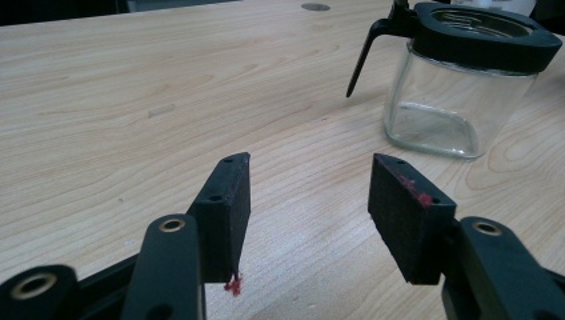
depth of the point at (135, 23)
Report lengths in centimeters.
38.1 cm
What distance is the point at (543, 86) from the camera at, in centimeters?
30.2 cm
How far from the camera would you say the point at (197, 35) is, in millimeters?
359 mm
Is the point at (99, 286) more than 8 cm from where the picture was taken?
nope
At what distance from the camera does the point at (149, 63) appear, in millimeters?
295 mm
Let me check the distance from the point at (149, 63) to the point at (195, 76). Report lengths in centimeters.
5.8 cm
